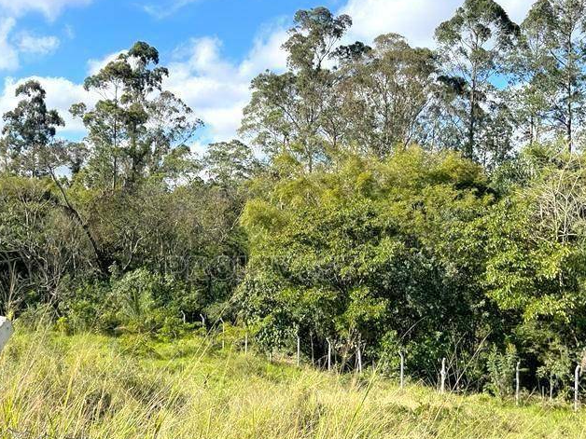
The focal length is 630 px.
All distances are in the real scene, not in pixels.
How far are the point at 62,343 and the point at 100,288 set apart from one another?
885 cm

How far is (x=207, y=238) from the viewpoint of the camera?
17191 millimetres

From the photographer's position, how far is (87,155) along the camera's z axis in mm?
23827

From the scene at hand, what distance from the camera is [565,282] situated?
36.6 ft

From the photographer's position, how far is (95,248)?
1578 cm

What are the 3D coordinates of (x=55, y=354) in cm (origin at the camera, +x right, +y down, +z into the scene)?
(-195, 111, 502)

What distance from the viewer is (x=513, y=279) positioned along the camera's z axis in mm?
10891

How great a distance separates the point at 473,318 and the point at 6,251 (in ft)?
35.0

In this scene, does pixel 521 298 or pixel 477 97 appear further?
pixel 477 97

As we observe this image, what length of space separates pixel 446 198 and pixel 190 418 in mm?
10691

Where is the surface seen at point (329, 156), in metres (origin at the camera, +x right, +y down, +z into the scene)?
(1.08, -1.90, 19.33)

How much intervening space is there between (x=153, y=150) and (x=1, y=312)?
13551 millimetres

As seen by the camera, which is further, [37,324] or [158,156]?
[158,156]

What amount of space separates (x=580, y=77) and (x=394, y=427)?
24.1 m

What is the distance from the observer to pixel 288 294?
11621 millimetres

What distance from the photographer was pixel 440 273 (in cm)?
1156

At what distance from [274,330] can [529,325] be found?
4646mm

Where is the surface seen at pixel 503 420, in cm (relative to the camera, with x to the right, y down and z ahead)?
(172, 166, 534)

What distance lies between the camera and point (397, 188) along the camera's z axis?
14375mm

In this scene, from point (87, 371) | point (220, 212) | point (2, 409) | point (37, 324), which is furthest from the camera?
point (220, 212)

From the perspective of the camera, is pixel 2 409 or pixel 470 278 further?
pixel 470 278

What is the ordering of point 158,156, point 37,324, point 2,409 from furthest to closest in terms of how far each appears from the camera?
point 158,156
point 37,324
point 2,409

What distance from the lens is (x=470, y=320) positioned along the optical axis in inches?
459
